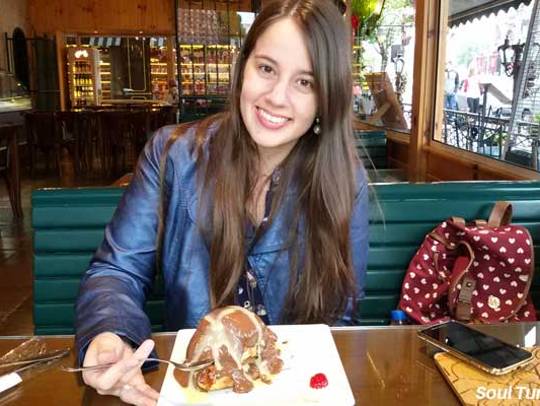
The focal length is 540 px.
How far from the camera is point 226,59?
6.72m

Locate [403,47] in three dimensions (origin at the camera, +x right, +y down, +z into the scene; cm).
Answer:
(107, -125, 431)

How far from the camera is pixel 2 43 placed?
1009 cm

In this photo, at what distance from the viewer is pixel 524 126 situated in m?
2.55

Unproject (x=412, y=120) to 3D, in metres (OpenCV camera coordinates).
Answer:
(0.98, -0.57, 3.69)

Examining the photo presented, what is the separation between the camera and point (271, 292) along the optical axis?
1342 mm

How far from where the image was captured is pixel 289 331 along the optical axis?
0.95 m

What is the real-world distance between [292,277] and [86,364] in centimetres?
59

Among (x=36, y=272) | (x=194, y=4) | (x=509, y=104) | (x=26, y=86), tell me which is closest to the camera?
(x=36, y=272)

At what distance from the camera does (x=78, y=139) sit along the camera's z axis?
7914 mm

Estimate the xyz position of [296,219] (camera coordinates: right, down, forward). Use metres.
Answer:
(0.07, 0.04, 1.34)

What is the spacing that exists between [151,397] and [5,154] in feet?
17.3

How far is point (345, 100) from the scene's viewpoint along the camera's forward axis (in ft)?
4.17

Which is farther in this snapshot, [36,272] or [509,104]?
[509,104]

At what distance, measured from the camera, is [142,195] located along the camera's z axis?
1316 mm

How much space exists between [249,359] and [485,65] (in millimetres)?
2666

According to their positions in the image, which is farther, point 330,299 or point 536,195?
point 536,195

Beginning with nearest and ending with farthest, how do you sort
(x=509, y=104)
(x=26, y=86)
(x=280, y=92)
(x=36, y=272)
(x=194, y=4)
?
(x=280, y=92) < (x=36, y=272) < (x=509, y=104) < (x=194, y=4) < (x=26, y=86)

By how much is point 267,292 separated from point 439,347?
19.2 inches

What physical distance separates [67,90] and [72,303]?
1114cm

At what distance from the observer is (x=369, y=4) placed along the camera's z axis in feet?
16.7

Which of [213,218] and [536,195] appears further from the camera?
[536,195]

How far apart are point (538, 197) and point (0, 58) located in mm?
10295
